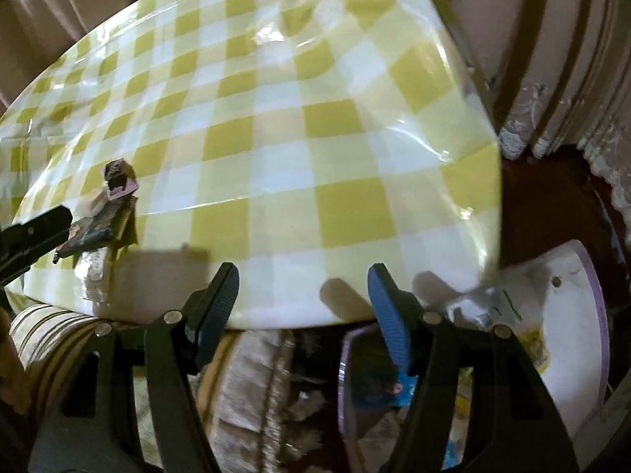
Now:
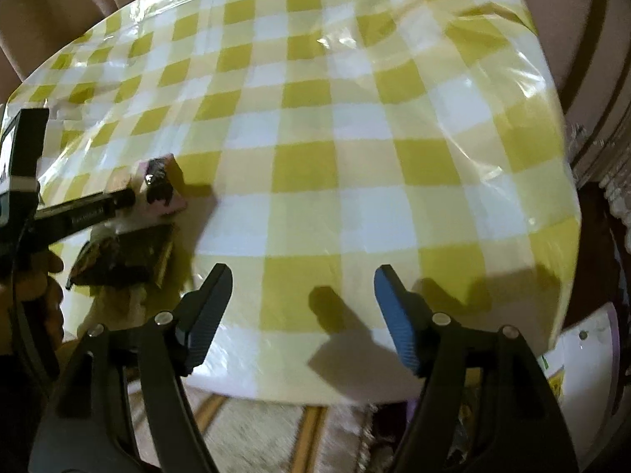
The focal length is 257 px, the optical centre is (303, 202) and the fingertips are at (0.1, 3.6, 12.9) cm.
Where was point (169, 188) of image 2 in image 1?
[124, 177]
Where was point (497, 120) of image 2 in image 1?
[391, 71]
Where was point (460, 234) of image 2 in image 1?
[359, 172]
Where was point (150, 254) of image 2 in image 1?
[112, 219]
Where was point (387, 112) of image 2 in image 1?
[301, 86]
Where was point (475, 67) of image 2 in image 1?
[371, 30]
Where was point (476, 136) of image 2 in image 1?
[377, 90]
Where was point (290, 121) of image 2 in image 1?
[221, 107]
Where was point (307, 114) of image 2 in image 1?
[235, 99]
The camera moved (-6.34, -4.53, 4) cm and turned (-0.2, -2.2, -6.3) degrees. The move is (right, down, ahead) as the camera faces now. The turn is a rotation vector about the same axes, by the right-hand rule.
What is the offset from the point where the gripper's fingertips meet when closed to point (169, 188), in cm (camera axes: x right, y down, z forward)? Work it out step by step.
Match in image 1: (124, 177)
Lens distortion: too large to triangulate
Depth by eye ≈ 20.6 cm
Right of the camera ≈ -11.9 cm
Down from the camera ≈ -1.3 cm
Offset = (right, down, depth) − fingertips = (-11.9, -1.3, 20.6) − (0.1, 3.6, 12.9) = (-12.0, -4.9, 7.7) cm
Would closing now pinch that exact spot? no
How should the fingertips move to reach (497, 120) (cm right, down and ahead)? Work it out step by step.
Match in image 1: (391, 71)
Lens distortion: too large to triangulate
Depth by eye ≈ 17.3 cm
Right of the camera ≈ 17.3 cm
Down from the camera ≈ -7.3 cm
Offset = (right, down, depth) − fingertips = (17.3, -7.3, 17.3) − (0.1, 3.6, 12.9) = (17.2, -10.9, 4.4) cm
Would closing now pinch that exact spot? no
